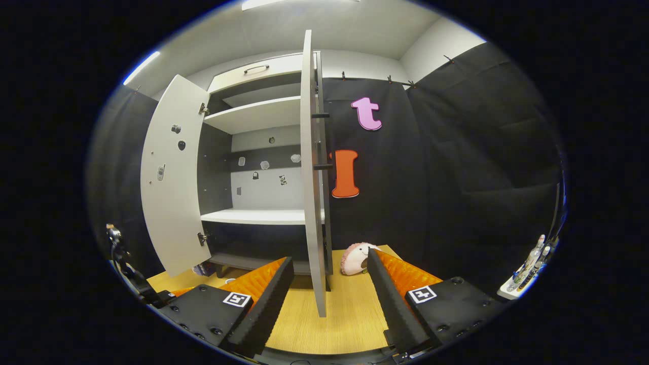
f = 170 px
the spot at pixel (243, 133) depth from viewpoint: 748 mm.
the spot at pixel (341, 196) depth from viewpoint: 921 mm.
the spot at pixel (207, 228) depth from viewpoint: 528 mm.
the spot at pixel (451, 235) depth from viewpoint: 726 mm.
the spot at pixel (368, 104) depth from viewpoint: 930 mm.
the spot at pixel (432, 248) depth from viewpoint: 851 mm.
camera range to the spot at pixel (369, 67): 1054 mm.
